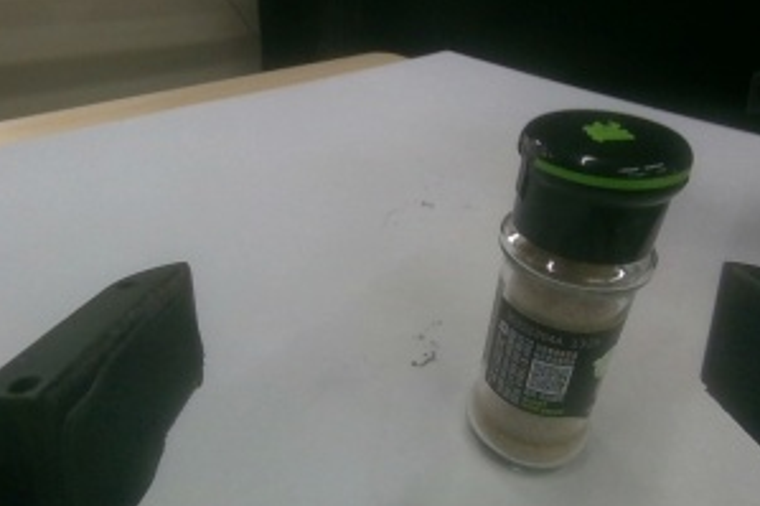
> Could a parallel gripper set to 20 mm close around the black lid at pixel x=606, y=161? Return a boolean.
false
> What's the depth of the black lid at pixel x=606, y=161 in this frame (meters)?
0.127 m
